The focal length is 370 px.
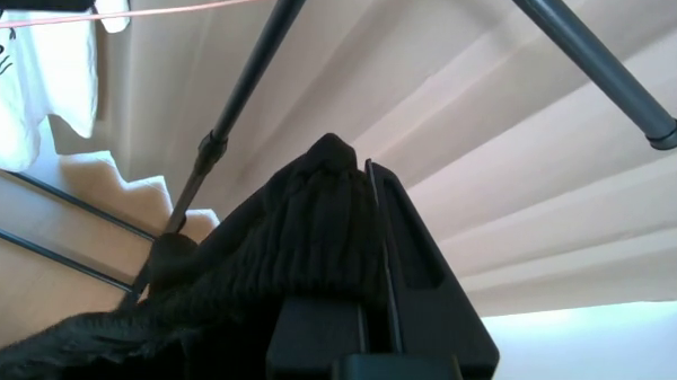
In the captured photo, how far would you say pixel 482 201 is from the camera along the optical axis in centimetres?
73.8

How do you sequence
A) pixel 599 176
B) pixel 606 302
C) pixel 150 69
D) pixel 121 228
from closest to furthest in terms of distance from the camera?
pixel 599 176
pixel 150 69
pixel 606 302
pixel 121 228

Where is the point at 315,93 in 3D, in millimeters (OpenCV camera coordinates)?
(-43, -189, 707)

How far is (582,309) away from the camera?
3.097 ft

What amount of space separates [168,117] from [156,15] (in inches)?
13.48

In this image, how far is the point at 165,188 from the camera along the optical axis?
1234 mm

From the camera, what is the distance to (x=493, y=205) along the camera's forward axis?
736 millimetres

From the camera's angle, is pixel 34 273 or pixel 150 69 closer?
pixel 150 69

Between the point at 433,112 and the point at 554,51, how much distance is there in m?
0.190

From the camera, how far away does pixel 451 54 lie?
0.509 metres

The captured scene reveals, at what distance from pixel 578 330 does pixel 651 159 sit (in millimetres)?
579

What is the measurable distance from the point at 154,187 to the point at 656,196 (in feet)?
4.259

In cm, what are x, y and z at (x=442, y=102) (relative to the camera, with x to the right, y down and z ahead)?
(16.7, -14.0, 58.1)

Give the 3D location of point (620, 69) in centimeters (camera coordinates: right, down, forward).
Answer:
(21.1, -9.0, 27.1)

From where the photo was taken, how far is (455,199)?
756 mm

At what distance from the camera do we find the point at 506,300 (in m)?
1.086

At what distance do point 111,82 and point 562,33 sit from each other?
797 mm

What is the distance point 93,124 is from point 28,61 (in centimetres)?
25.0

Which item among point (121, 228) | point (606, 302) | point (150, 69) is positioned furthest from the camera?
point (121, 228)

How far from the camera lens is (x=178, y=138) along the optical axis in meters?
0.998

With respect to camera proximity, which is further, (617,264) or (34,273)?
(34,273)

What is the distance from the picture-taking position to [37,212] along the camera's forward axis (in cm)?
100.2

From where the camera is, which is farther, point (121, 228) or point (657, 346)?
point (121, 228)
